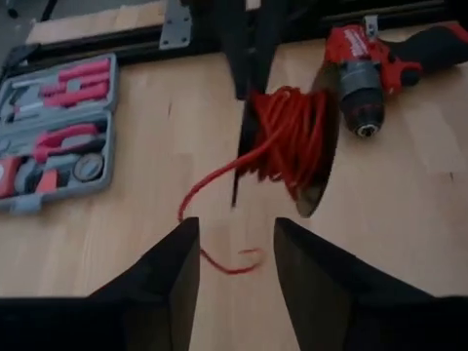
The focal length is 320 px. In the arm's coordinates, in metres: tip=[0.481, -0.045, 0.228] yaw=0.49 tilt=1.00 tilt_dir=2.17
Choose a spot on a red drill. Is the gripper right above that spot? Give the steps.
Red drill: at (380, 66)
Going straight down, the gripper lands at: (262, 342)
Offset right in the picture ≈ 0.167 m
Offset up in the picture ≈ 0.273 m
Picture right, in the arm's axes = (cos(yaw), sin(yaw)) = (cos(0.49), sin(0.49)) = (0.882, 0.471)
Picture up, in the arm's axes = (-sin(yaw), cos(yaw)) = (-0.471, 0.882)
Move = offset right * picture right + offset up * picture up = 0.167 * (0.882, 0.471) + 0.273 * (-0.471, 0.882) = (0.019, 0.319) m
Goal = tip + move = (0.481, -0.045) + (0.019, 0.319) = (0.500, 0.274) m
Length of the move = sqrt(0.019^2 + 0.319^2) = 0.320 m
Lined up (within 0.02 m)? 0.320 >= 0.02, so no
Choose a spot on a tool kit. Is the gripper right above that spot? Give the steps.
Tool kit: at (45, 156)
Going straight down, the gripper lands at: (262, 342)
Offset right in the picture ≈ -0.266 m
Offset up in the picture ≈ 0.227 m
Picture right, in the arm's axes = (cos(yaw), sin(yaw)) = (cos(0.49), sin(0.49)) = (0.882, 0.471)
Picture up, in the arm's axes = (-sin(yaw), cos(yaw)) = (-0.471, 0.882)
Move = offset right * picture right + offset up * picture up = -0.266 * (0.882, 0.471) + 0.227 * (-0.471, 0.882) = (-0.342, 0.075) m
Goal = tip + move = (0.481, -0.045) + (-0.342, 0.075) = (0.139, 0.030) m
Length of the move = sqrt((-0.342)^2 + 0.075^2) = 0.350 m
Lined up (within 0.02 m)? 0.350 >= 0.02, so no
